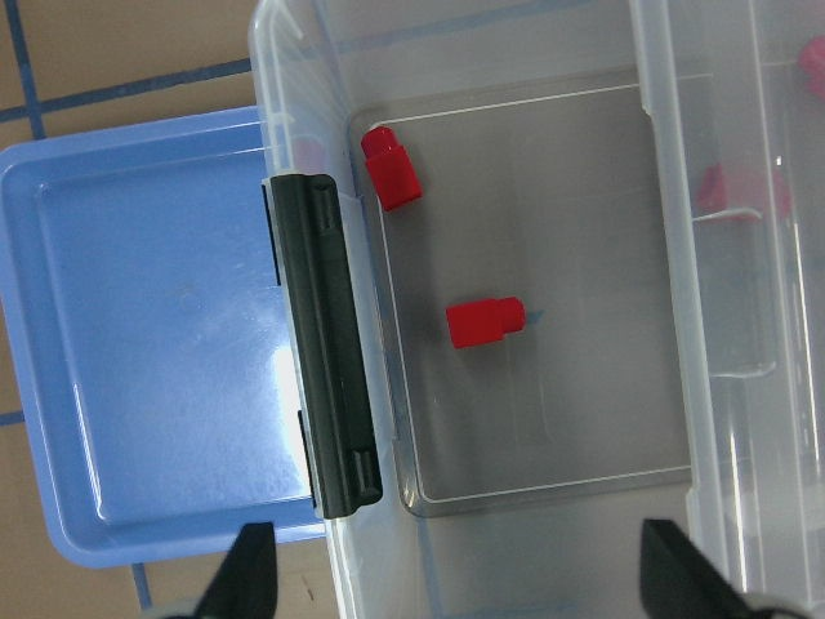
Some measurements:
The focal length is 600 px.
### Forward gap along the gripper's pointing direction between gripper tips and the red block at pixel (391, 168)?
[a] 2.4 inches
[b] 11.3 inches
[c] 5.2 inches
b

### teleop check: sideways distance from claw to the red block at pixel (391, 168)?
[a] 1.2 inches to the right
[b] 1.2 inches to the left
b

